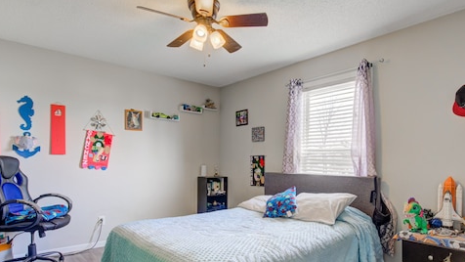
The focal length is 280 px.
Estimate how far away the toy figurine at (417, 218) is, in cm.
254.7
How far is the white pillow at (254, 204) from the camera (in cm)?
334.4
